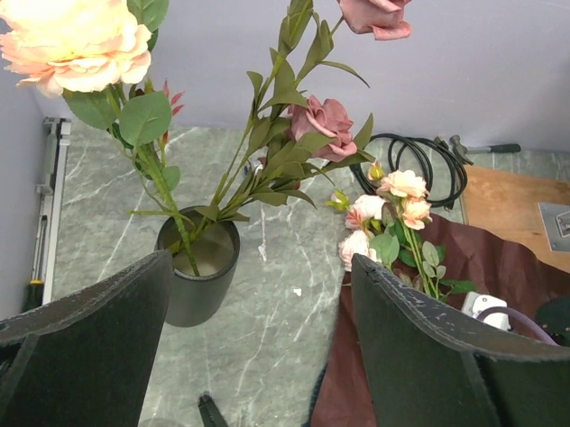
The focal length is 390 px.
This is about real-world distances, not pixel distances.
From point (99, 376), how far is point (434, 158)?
0.742 meters

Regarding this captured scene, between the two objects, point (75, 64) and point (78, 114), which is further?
point (78, 114)

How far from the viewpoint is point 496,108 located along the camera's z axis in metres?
0.686

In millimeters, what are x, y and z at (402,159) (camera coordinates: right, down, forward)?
(215, -98, 717)

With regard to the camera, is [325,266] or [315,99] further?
[325,266]

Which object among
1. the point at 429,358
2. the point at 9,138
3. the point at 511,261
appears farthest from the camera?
the point at 511,261

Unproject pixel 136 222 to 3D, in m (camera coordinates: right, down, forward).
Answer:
(-0.207, 0.013, 0.538)

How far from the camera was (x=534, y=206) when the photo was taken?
754 millimetres

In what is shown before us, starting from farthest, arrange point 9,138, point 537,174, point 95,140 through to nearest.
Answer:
point 537,174, point 95,140, point 9,138

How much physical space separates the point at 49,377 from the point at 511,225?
0.797 m

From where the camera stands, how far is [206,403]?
0.474 m

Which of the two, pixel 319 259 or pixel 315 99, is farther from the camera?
pixel 319 259

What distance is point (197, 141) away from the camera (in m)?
0.612

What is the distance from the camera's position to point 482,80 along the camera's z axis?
0.611 meters

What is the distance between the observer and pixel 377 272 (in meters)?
0.118

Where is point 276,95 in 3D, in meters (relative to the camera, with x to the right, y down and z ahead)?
(-0.006, -0.076, 0.250)

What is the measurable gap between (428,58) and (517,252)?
37.5 centimetres

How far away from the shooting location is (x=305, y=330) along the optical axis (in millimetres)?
551

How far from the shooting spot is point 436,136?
2.474ft

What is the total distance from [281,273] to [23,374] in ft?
1.691

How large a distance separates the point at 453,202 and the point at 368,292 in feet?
2.148

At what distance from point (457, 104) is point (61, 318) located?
707mm

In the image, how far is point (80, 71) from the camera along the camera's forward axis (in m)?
0.192
